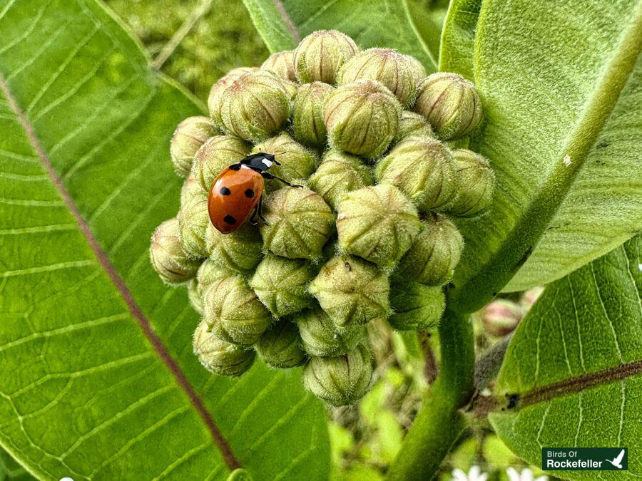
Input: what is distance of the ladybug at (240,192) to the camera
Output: 8.1 centimetres
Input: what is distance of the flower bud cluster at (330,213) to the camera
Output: 8.4 centimetres
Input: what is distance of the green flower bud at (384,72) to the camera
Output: 8.9 centimetres
